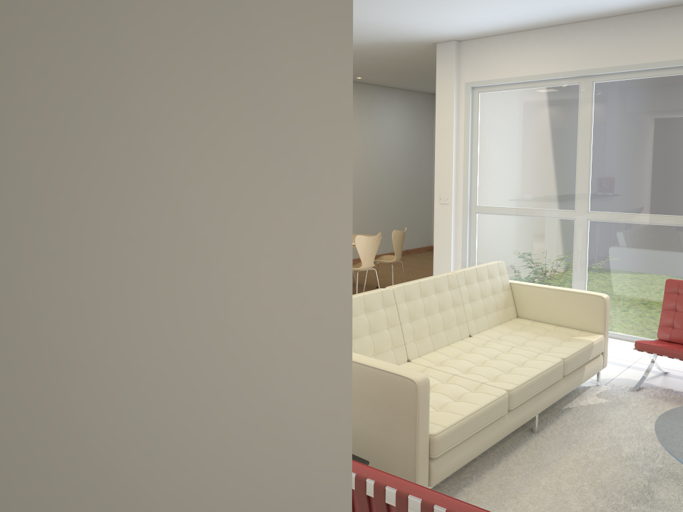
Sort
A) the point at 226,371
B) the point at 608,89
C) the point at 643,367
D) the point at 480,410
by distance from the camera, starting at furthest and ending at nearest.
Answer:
1. the point at 608,89
2. the point at 643,367
3. the point at 480,410
4. the point at 226,371

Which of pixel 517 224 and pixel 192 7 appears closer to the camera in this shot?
pixel 192 7

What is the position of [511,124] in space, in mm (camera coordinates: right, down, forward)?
(1900, -1465, 6559)

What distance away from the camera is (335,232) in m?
0.25

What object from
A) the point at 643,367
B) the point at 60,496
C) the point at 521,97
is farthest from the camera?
the point at 521,97

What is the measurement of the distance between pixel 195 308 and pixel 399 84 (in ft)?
35.6

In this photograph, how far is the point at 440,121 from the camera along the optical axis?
699 cm

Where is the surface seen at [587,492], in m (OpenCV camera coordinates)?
(1.31, 1.25, 3.24)

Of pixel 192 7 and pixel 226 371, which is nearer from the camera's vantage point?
pixel 192 7

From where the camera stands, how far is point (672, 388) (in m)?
4.75

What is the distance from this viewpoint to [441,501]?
170 centimetres

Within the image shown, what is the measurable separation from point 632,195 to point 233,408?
6.32 metres

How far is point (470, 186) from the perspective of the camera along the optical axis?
6978mm

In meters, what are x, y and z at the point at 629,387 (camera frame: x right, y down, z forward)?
(2.25, 1.02, 4.72)

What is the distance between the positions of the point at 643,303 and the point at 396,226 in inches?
235

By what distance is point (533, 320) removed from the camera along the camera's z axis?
5.03 meters

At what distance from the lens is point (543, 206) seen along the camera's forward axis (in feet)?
21.1

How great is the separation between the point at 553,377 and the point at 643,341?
1.17m

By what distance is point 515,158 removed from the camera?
6.57 metres

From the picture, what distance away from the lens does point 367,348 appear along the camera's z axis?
12.2ft

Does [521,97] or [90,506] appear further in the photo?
[521,97]

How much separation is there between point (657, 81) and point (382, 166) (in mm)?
5839

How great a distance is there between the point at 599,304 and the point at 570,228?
70.6 inches
